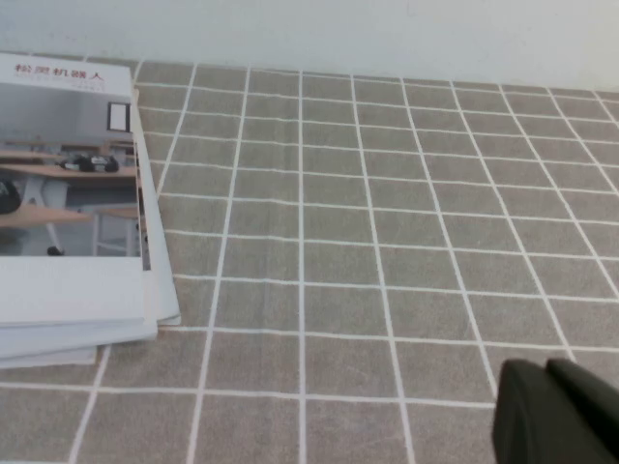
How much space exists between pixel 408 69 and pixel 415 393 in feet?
1.197

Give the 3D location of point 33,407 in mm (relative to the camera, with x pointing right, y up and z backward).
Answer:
(-122, -72, -263)

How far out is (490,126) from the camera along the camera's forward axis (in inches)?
20.05

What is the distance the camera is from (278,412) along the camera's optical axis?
274 millimetres

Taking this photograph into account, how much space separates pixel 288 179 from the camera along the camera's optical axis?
419 mm

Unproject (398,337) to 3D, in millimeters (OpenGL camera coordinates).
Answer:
(49, -50, -317)

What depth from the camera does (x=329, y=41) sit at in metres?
0.539

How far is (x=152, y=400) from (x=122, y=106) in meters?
0.269

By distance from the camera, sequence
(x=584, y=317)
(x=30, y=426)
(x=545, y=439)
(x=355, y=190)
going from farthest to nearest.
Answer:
(x=355, y=190)
(x=584, y=317)
(x=30, y=426)
(x=545, y=439)

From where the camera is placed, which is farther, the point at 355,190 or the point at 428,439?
the point at 355,190

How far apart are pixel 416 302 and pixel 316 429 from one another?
10.4 centimetres

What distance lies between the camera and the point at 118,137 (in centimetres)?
42.5

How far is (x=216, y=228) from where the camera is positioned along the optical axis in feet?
1.213

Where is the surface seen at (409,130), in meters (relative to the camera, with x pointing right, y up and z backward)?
(0.085, 0.096, -0.491)

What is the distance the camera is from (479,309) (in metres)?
0.339

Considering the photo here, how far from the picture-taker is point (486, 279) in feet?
1.179

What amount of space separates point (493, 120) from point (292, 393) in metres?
0.342

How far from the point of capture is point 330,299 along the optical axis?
0.333 meters

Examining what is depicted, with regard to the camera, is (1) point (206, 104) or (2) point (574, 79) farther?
(2) point (574, 79)

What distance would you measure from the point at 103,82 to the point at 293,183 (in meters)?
0.192

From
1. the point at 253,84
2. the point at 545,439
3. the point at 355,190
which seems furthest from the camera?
the point at 253,84

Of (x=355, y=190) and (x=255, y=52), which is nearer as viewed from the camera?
(x=355, y=190)

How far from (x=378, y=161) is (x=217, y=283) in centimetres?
17.9
